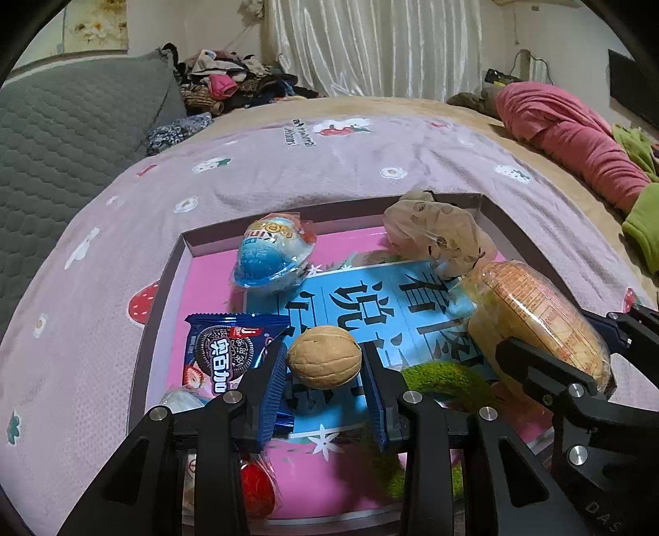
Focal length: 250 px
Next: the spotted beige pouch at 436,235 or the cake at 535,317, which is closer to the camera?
cake
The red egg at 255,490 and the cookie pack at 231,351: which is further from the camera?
cookie pack
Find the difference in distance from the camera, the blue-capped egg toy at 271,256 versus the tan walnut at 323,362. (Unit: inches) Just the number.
2.1
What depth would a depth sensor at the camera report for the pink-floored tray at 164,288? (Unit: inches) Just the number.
6.6
